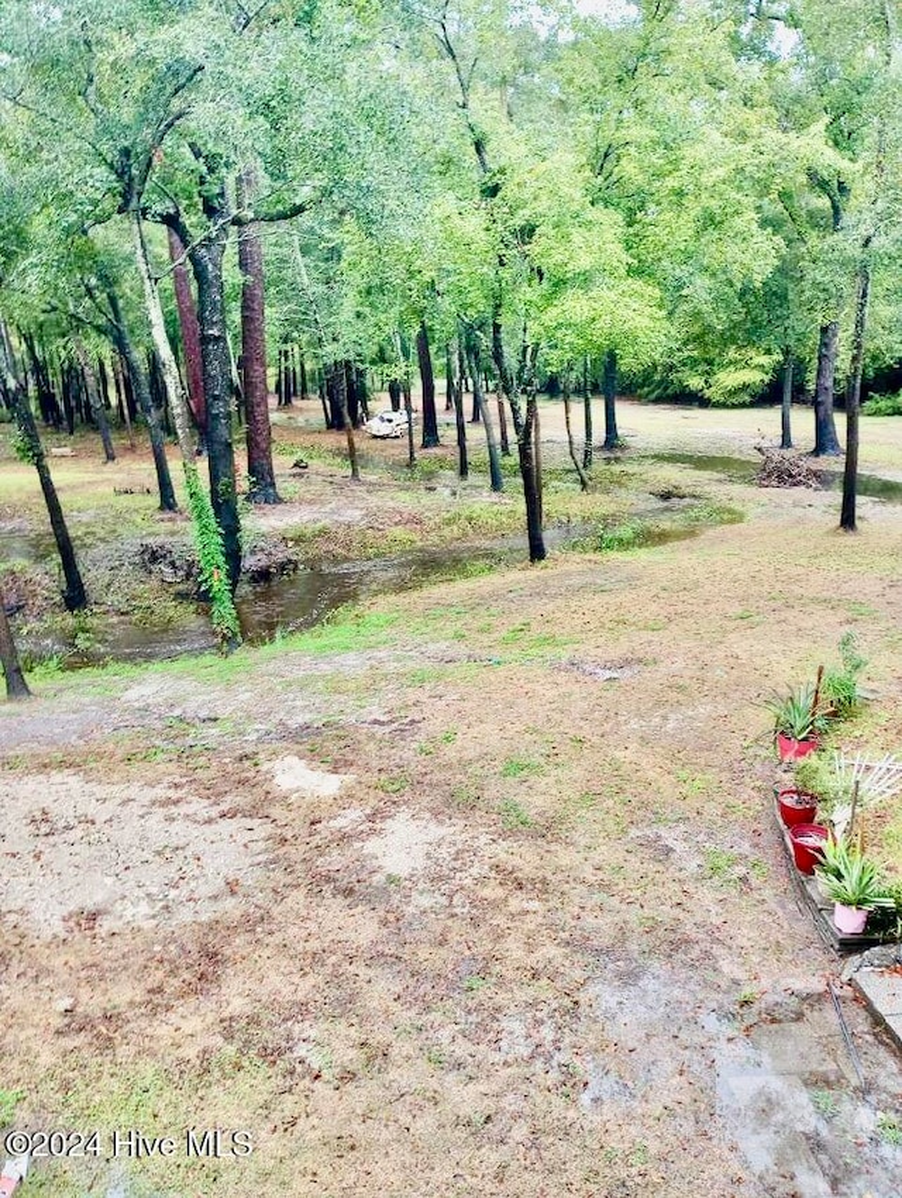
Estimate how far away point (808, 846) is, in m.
5.94
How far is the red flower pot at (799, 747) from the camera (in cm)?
754.3
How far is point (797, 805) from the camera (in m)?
6.37
